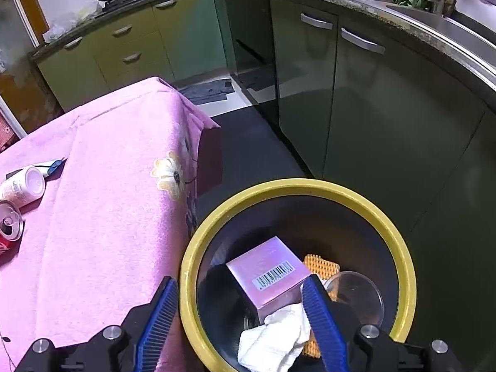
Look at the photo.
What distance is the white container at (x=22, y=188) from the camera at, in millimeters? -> Its depth is about 241 millimeters.
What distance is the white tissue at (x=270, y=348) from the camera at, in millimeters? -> Its depth is about 222 millimeters.
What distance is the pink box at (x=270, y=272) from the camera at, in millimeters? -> Its depth is about 294 millimeters.
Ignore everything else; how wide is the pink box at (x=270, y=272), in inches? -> Around 3.0 inches across.
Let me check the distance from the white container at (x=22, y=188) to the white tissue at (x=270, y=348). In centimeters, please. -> Roughly 34.7 centimeters.
